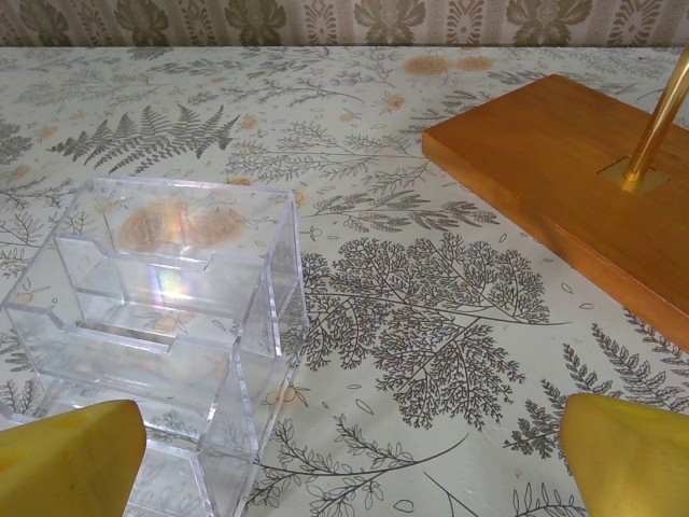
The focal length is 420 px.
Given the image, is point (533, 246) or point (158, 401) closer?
point (158, 401)

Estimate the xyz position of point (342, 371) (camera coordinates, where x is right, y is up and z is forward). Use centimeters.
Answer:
(-0.2, -5.0, 18.5)

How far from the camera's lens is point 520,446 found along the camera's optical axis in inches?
6.17

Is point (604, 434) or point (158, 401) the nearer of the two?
point (604, 434)

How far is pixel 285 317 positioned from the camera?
0.569ft

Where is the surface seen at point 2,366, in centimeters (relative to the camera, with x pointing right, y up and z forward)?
(-16.9, -5.3, 20.3)

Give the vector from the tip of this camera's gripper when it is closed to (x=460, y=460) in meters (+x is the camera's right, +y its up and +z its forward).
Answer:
(0.041, -0.040, 0.062)

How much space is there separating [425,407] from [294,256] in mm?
82

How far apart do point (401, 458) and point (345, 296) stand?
8.1 cm

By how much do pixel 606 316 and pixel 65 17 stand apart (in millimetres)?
625

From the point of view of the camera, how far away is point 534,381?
17.3cm

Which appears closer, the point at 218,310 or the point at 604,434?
the point at 604,434

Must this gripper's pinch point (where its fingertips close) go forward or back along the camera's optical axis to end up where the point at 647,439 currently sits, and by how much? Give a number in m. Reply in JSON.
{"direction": "back", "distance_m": 0.024}

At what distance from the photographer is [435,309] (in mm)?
201

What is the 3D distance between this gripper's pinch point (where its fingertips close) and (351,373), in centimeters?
9.2

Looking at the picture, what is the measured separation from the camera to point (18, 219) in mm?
283

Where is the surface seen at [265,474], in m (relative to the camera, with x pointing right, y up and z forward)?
(-0.031, -0.082, 0.159)

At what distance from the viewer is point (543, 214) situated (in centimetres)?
21.4

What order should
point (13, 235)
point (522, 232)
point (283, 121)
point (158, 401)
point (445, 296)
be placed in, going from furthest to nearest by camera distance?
point (283, 121), point (13, 235), point (522, 232), point (445, 296), point (158, 401)

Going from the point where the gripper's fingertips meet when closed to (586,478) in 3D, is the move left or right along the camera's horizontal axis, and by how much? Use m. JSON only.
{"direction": "right", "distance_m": 0.048}

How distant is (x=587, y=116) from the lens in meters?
0.264

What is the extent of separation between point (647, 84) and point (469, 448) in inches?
12.44

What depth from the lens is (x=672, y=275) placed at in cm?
18.2

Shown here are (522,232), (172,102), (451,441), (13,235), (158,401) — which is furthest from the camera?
(172,102)

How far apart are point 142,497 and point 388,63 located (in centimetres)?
37.1

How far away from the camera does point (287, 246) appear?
167 millimetres

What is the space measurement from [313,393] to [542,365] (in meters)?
0.098
